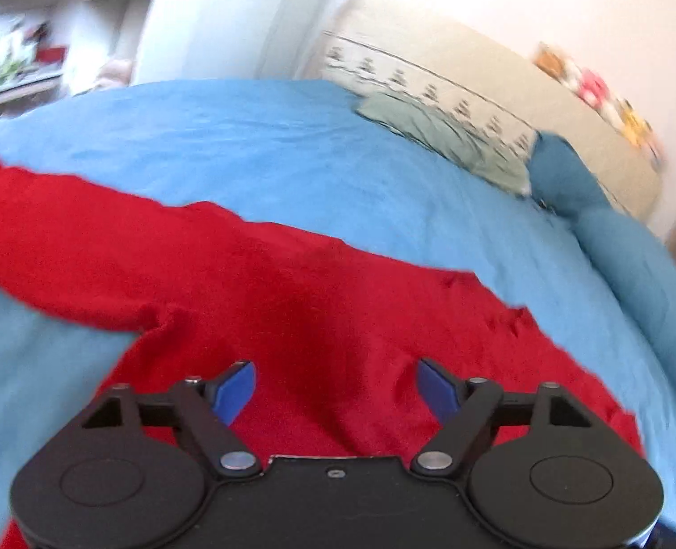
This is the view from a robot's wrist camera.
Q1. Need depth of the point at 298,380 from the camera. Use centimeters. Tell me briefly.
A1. Along the camera's viewing axis, the point at 298,380 is 17.3 cm out.

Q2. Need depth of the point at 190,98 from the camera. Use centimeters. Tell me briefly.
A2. Along the camera's viewing axis, the point at 190,98 is 51.0 cm out.

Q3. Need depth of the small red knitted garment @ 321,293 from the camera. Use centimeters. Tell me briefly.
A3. Along the camera's viewing axis, the small red knitted garment @ 321,293 is 23.8 cm out.

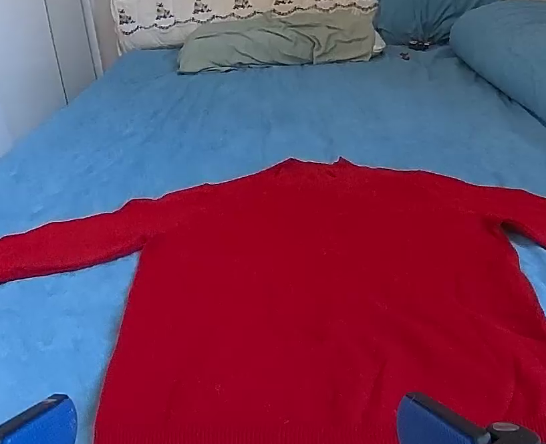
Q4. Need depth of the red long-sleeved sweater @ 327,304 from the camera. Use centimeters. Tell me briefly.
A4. Along the camera's viewing axis, the red long-sleeved sweater @ 327,304 is 49.5 cm out.

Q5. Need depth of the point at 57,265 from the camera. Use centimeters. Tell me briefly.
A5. Along the camera's viewing axis, the point at 57,265 is 59.5 cm out.

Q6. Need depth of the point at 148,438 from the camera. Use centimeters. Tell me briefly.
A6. Along the camera's viewing axis, the point at 148,438 is 36.2 cm out.

